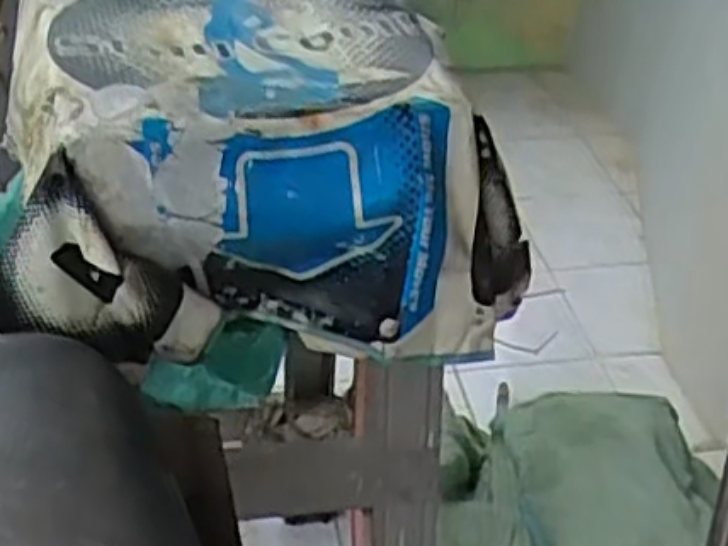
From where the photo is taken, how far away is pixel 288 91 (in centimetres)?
87.1

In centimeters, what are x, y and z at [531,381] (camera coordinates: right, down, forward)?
(31.8, 20.6, 200.1)

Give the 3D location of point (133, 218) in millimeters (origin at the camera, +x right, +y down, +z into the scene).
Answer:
(-182, -43, 824)

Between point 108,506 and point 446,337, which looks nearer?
point 108,506

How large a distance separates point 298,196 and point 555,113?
191.9cm

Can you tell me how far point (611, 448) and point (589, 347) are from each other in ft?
2.69

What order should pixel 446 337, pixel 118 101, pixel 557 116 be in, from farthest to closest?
pixel 557 116, pixel 446 337, pixel 118 101

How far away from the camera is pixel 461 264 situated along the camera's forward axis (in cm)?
92.6

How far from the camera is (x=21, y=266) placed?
2.703 feet

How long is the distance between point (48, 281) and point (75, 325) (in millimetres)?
61

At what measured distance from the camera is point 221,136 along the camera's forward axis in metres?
0.81

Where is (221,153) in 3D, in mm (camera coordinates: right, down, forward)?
(-111, -93, 817)

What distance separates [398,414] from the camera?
1.10m

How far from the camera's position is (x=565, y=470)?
4.483 ft

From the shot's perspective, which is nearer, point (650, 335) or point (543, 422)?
point (543, 422)

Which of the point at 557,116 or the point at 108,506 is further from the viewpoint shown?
the point at 557,116

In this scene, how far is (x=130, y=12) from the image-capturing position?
0.99 meters

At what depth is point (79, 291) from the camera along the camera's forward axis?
83.8 cm

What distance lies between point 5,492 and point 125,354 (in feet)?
0.75

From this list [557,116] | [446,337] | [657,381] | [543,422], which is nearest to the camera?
[446,337]

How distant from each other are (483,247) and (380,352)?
13.6 cm

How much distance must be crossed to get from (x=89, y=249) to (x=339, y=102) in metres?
0.23

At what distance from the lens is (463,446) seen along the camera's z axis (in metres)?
1.60
